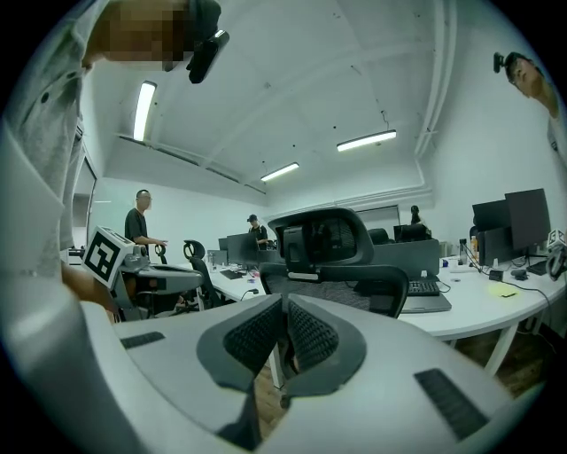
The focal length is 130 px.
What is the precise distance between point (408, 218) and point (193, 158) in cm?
616.5

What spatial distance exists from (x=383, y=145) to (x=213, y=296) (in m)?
4.54

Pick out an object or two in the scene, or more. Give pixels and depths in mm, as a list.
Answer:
- chair [332, 257]: 344 mm

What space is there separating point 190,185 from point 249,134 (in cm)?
207.0

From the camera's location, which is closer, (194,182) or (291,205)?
(194,182)

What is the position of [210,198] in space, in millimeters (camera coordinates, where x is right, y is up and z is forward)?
(-2153, 815, 3568)

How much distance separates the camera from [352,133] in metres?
2.59

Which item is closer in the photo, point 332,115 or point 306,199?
point 332,115

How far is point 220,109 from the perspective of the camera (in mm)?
1858

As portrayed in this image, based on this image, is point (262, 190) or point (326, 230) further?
point (262, 190)

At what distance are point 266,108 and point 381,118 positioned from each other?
2.39 meters

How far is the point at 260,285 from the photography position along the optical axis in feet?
3.29

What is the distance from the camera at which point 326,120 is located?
2.31m

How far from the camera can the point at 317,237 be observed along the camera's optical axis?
340 millimetres

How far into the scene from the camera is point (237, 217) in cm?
423.6

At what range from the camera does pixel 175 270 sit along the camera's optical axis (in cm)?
19.7

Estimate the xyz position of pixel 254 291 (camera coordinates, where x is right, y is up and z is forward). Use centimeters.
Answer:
(-18.2, -40.0, 76.4)

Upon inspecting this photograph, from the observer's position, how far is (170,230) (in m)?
2.62
